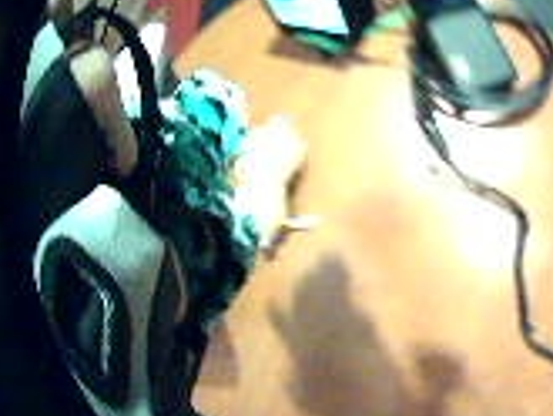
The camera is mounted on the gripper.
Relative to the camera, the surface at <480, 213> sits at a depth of 6.8 inches.
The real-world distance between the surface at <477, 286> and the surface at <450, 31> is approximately 9.7 inches.
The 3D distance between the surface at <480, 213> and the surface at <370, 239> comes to 4.1 inches.
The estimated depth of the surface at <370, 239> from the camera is 9.0 inches.
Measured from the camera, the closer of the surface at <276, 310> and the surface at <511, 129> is the surface at <511, 129>.
